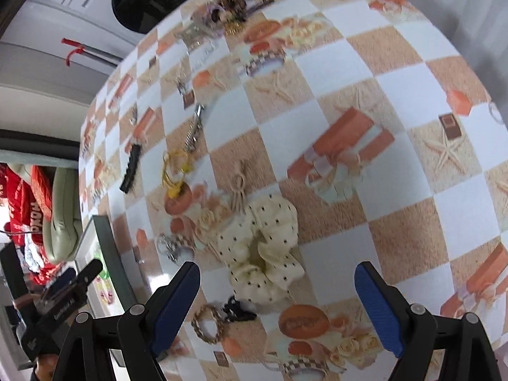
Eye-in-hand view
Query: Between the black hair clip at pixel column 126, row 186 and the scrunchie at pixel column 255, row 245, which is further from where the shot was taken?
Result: black hair clip
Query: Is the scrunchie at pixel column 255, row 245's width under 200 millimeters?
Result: yes
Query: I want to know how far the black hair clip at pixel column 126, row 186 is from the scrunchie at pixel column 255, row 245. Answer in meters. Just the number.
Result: 0.259
